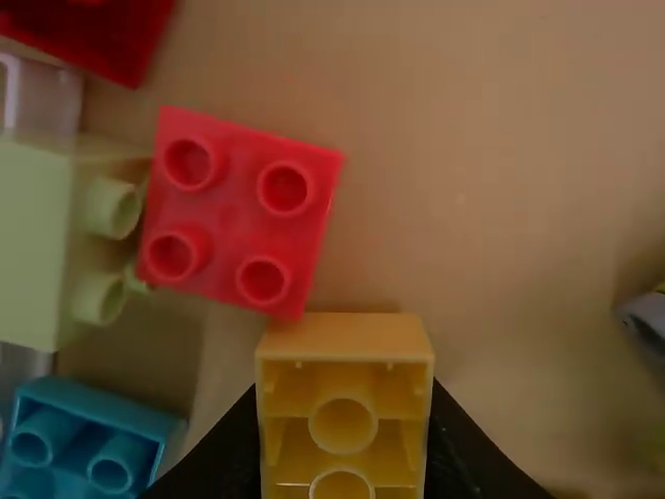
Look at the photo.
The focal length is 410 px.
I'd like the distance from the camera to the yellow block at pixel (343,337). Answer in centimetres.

7.9 cm.

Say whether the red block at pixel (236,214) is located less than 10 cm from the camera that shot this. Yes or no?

Yes.

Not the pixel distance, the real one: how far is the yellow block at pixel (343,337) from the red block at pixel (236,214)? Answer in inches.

1.2 in.

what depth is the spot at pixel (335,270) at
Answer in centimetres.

9.5 cm.

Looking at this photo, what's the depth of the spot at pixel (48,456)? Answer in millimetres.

83 mm.

